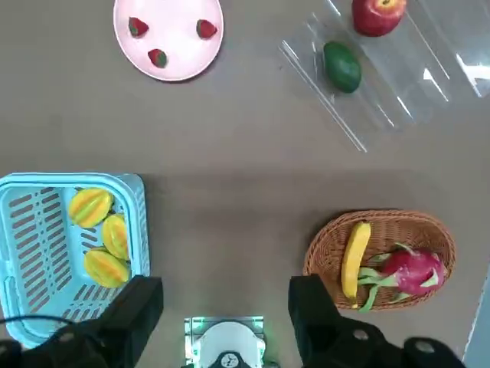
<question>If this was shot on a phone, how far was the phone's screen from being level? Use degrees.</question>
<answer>about 15°</answer>
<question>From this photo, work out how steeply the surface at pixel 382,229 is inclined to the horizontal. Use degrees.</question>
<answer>about 6°</answer>
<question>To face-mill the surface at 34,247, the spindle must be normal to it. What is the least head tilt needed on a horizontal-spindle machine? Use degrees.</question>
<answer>about 5°</answer>
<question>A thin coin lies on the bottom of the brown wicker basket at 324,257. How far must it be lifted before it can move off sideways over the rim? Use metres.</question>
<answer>about 0.056 meters</answer>
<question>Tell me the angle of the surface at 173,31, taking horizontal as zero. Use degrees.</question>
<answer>about 1°</answer>
